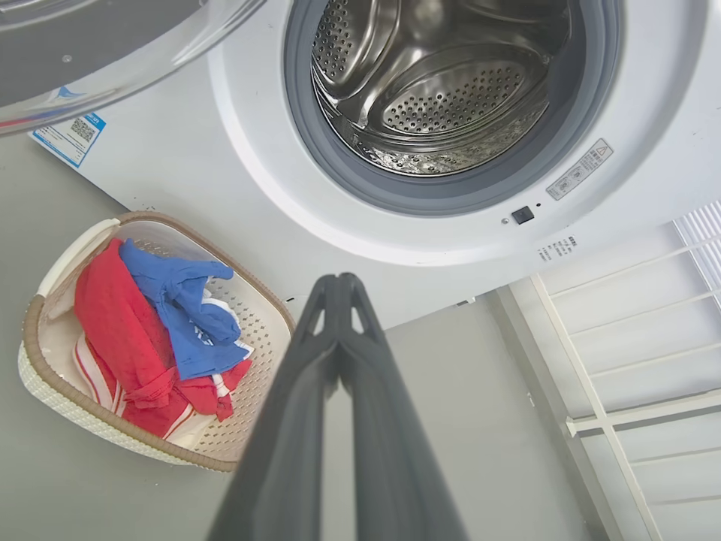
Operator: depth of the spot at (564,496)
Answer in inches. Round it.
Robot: 60 inches
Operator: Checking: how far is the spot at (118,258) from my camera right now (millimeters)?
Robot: 382 millimeters
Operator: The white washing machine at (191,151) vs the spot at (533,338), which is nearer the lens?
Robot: the white washing machine at (191,151)
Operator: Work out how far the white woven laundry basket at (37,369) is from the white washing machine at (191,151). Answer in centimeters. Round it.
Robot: 29 centimeters
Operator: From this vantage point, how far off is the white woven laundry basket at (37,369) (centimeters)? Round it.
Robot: 30 centimeters
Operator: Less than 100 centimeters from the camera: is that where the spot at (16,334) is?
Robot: yes
